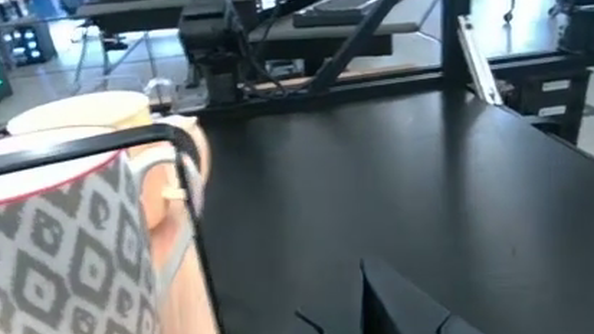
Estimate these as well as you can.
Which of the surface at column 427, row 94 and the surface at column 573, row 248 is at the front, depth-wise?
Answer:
The surface at column 573, row 248.
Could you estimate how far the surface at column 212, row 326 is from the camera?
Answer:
24.2 centimeters.
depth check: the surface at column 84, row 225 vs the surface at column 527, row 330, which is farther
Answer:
The surface at column 527, row 330.
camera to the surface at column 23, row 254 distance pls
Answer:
17.3 centimeters.
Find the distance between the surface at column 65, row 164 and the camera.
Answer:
18.4 centimeters.
